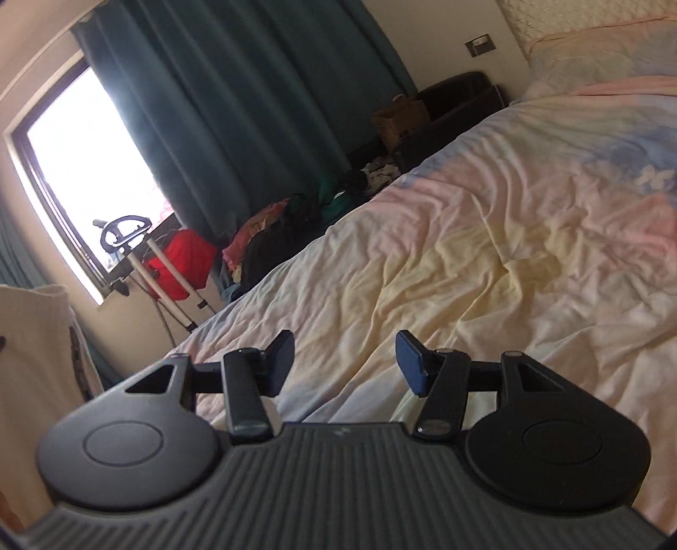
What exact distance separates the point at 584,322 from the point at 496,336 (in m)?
0.090

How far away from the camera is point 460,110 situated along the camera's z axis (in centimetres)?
110.1

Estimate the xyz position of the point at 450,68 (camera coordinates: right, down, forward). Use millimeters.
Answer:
(562, -1029, 1375)

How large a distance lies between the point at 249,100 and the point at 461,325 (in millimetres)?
1598

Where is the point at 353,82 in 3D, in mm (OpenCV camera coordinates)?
(49, -1029, 1599)

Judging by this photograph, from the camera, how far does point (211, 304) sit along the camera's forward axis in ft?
4.920

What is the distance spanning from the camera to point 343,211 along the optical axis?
120.5 cm

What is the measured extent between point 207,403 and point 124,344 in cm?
161.0

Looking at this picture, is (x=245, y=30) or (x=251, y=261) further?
(x=245, y=30)

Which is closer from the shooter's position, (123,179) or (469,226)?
(469,226)

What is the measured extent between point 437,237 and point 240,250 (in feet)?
3.604

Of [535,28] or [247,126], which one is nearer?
[535,28]

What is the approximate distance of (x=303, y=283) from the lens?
0.600m

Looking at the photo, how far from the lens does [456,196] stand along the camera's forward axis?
526mm

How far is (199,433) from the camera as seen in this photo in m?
0.051

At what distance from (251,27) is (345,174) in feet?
3.414

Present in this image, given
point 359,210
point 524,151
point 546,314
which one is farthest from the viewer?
point 359,210

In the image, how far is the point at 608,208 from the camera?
29.7 cm

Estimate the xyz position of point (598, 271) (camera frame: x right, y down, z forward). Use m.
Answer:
(0.264, 0.010, 0.249)

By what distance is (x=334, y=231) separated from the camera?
70.1cm

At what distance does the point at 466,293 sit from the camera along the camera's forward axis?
1.146ft

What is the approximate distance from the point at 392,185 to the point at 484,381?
2.285 feet

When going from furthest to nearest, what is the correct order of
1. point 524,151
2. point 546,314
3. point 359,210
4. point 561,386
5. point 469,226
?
point 359,210, point 524,151, point 469,226, point 546,314, point 561,386
